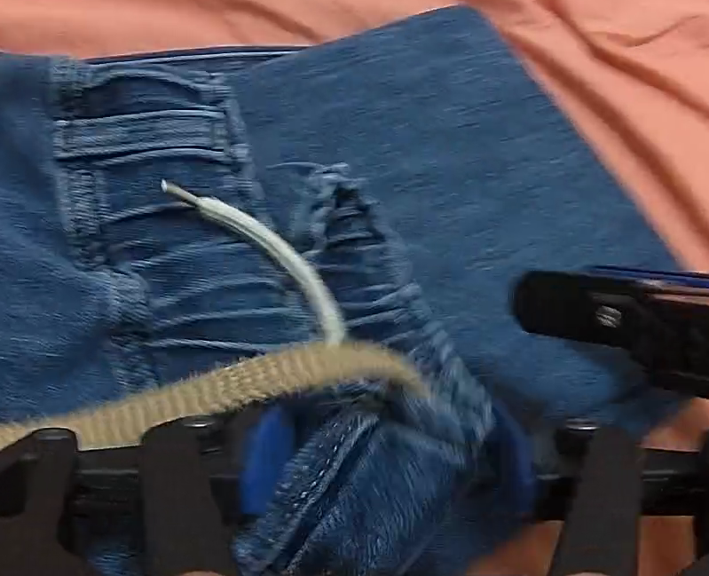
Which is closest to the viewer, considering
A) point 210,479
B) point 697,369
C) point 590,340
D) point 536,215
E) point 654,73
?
point 210,479

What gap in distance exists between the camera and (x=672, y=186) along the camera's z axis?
32.0cm

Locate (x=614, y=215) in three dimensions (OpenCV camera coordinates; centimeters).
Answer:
(12.0, -3.3, 28.9)

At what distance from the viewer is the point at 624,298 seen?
0.517ft

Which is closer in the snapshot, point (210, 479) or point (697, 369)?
point (210, 479)

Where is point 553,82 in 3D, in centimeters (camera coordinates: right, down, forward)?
(11.5, -11.9, 36.0)

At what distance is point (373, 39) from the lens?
30.1cm

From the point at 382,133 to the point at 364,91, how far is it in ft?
0.076

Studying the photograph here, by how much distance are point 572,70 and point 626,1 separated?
12.4 centimetres

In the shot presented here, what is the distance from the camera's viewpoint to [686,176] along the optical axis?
0.318 metres

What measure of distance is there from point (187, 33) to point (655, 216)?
0.832ft

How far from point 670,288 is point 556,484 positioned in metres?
0.076

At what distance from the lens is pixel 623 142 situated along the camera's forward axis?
33.8cm

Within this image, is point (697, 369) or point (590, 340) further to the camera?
point (590, 340)

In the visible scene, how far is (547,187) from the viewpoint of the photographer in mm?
291

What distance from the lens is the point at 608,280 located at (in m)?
0.163

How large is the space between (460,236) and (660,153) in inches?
5.54

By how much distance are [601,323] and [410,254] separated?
0.106 m

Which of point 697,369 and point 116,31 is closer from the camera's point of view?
point 697,369

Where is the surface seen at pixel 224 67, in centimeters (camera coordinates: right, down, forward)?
(-6.1, -10.1, 29.2)

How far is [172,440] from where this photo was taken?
97mm

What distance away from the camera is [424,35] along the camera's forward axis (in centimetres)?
31.0

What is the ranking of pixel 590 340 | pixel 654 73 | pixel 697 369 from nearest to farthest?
pixel 697 369, pixel 590 340, pixel 654 73
